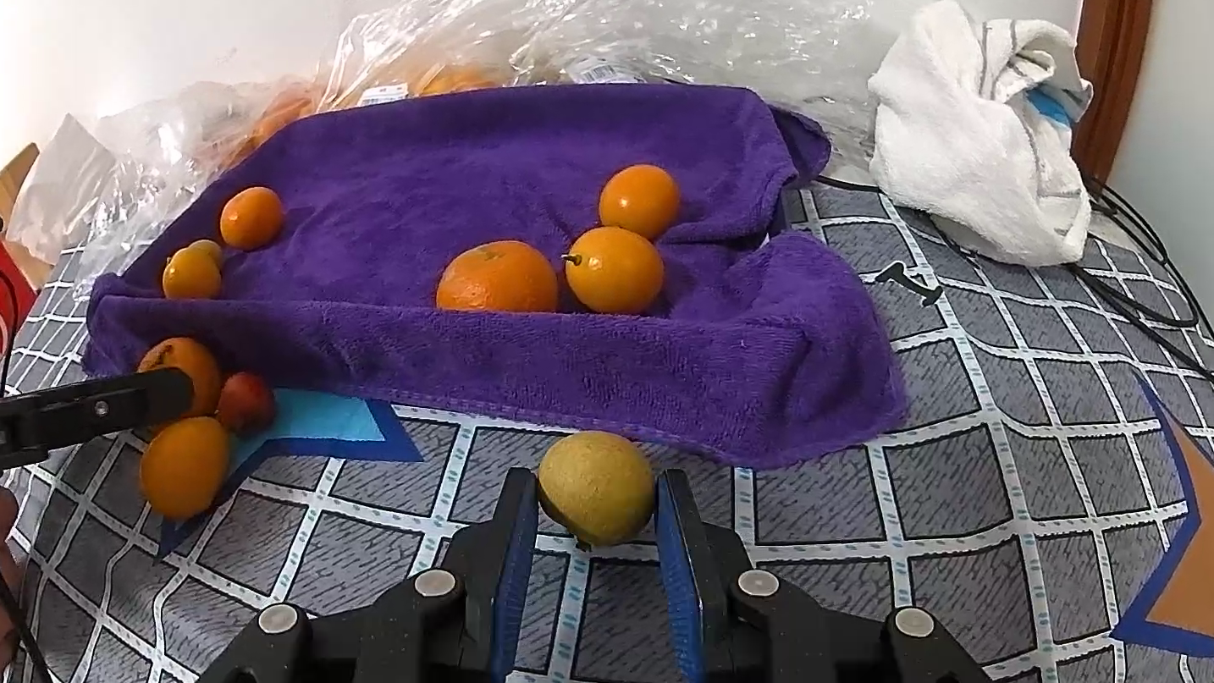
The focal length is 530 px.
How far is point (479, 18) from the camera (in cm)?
34.7
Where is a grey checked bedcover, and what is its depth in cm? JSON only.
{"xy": [968, 454], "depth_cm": 12.9}
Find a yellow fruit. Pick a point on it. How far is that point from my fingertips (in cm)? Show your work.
Where the fingertips would meet: at (599, 495), depth ≈ 12.9 cm
Yellow fruit: at (597, 487), depth ≈ 10.9 cm
Forward = object depth - fingertip depth = 10.9 - 12.9 = -2.0 cm
Right of the fingertips ≈ -0.1 cm
Down from the fingertips ≈ -0.7 cm
Straight-line distance = √(forward² + right² + down²) = √((-2.0)² + (-0.1)² + (-0.7)²) = 2.1 cm
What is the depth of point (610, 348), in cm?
14.0
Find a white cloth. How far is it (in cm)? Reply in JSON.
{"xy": [984, 140], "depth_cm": 17.0}
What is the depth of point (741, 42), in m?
0.326
